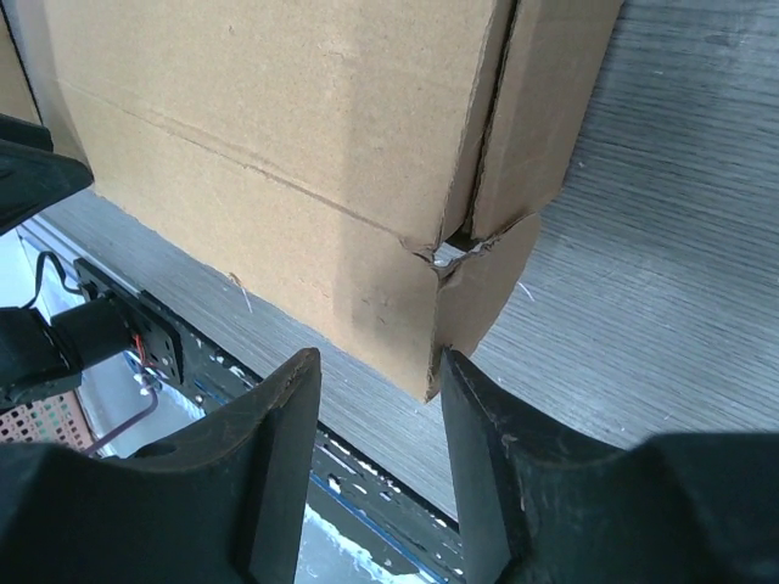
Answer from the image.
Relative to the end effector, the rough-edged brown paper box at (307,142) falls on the left.
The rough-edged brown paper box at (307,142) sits five inches from the camera.
